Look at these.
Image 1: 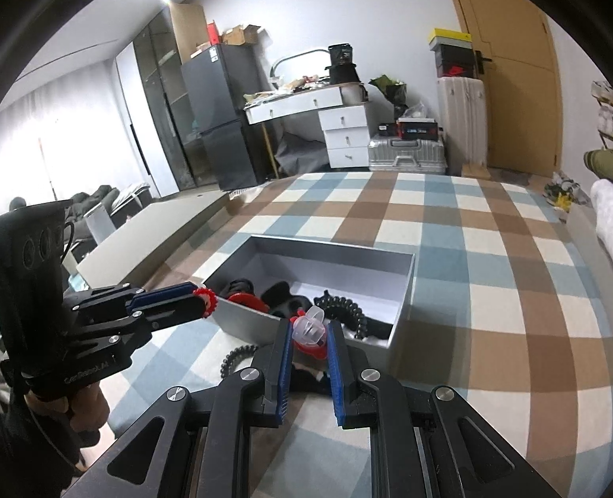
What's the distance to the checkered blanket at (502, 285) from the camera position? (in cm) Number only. 20.8
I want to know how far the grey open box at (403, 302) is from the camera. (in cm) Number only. 15.4
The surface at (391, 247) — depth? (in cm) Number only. 30.9
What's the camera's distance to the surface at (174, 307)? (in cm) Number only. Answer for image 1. 14.1
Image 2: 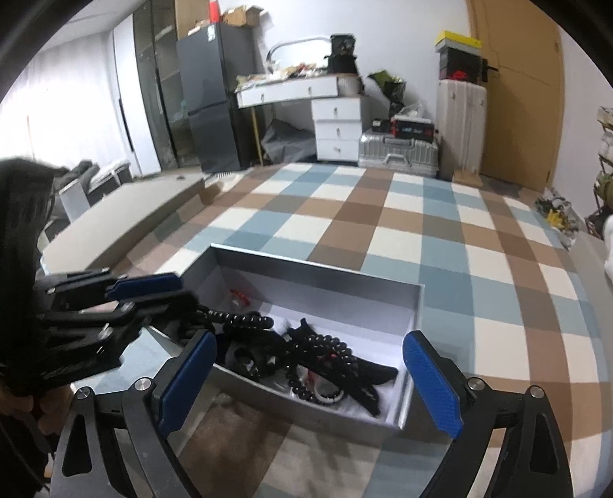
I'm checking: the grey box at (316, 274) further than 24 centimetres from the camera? Nope
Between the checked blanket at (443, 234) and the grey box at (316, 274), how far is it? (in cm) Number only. 21.9
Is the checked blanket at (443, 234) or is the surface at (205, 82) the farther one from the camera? surface at (205, 82)
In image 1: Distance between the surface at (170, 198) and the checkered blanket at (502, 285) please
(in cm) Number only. 337.9
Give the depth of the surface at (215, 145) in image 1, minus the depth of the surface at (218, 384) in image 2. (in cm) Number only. 186.5
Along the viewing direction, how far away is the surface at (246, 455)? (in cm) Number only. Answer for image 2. 11.8
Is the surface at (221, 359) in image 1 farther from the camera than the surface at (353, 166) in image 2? Nope
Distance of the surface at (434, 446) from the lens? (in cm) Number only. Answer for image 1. 4.8
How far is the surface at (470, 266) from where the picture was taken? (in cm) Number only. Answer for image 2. 24.4
